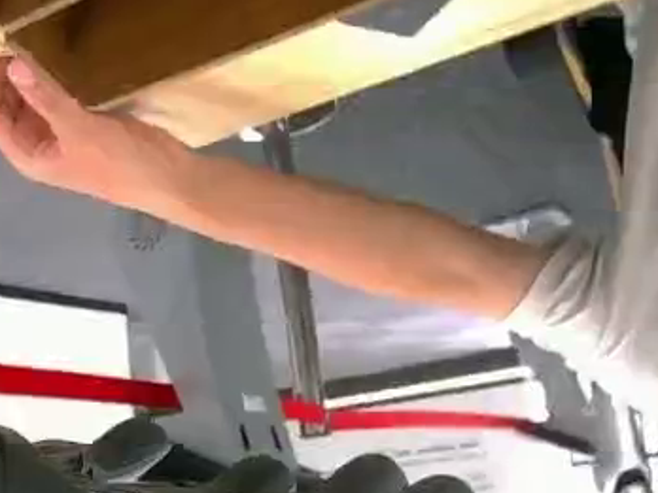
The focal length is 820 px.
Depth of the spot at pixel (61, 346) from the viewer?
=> 3.75 m
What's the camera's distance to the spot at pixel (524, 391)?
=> 7.41 m
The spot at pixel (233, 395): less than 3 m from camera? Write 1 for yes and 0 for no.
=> 1
